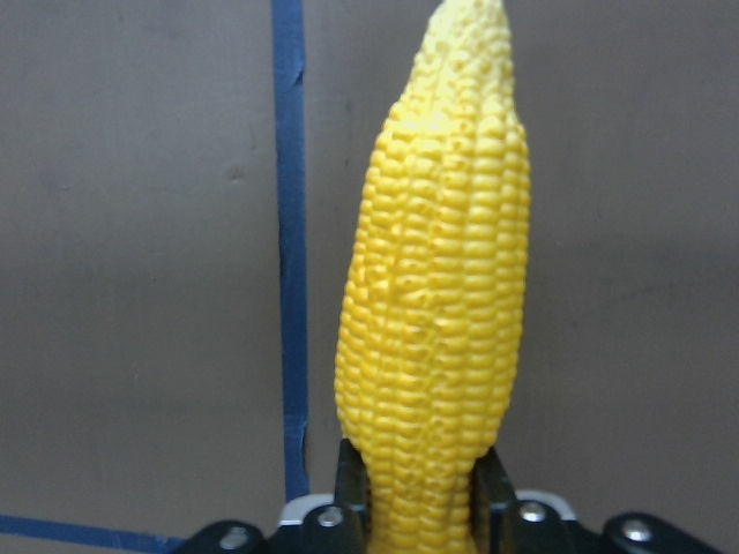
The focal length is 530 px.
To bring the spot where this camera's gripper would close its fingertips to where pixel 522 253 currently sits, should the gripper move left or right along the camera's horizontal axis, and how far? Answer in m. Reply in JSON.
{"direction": "right", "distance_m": 0.023}

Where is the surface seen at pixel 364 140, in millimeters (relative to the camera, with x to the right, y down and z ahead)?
(-3, -46, 179)

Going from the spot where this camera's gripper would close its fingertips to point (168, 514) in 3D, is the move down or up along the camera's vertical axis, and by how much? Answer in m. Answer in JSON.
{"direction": "down", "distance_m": 0.041}

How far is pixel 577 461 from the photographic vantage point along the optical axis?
19.2 cm

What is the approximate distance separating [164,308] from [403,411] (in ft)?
0.386

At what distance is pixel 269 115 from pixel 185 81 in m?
0.032

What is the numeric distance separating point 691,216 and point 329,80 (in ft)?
0.408

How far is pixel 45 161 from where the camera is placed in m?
0.197

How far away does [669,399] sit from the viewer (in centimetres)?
18.3

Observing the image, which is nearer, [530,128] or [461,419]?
[461,419]

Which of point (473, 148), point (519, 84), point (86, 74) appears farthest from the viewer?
point (86, 74)

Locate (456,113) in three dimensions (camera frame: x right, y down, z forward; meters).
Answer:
(0.018, -0.036, 0.117)

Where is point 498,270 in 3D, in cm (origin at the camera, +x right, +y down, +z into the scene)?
(2.8, -0.1, 12.2)

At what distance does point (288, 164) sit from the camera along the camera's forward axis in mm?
185

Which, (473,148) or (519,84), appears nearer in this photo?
(473,148)

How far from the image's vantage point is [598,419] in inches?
7.39

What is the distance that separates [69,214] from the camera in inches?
7.90

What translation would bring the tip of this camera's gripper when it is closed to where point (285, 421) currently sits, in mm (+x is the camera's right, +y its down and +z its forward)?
(-46, -2, 46)

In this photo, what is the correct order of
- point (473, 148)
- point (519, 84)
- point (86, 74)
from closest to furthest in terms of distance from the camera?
point (473, 148), point (519, 84), point (86, 74)

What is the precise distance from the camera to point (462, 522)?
13.7 cm

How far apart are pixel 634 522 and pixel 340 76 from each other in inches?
5.84

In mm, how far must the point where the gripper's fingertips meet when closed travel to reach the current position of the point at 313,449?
59

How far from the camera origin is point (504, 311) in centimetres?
12.5

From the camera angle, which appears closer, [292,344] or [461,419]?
[461,419]

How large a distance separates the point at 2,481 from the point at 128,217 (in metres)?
0.138

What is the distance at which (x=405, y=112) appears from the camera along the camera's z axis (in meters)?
0.120

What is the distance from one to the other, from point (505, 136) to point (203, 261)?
123 mm
